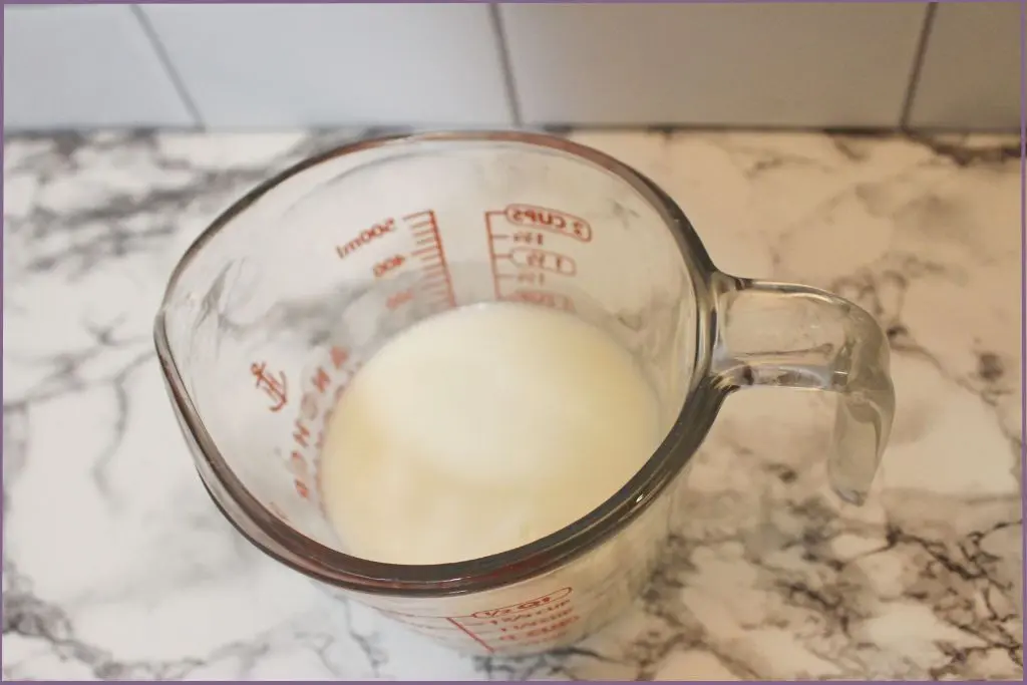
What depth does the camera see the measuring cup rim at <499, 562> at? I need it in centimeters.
Its depth is about 35.1 cm.
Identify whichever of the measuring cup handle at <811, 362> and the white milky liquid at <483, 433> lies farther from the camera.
Farther: the white milky liquid
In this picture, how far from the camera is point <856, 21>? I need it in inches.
It's about 17.7 in away.
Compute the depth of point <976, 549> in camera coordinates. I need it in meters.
It's 0.419 m away.
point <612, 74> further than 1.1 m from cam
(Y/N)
N.
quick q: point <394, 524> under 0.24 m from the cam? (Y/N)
N.
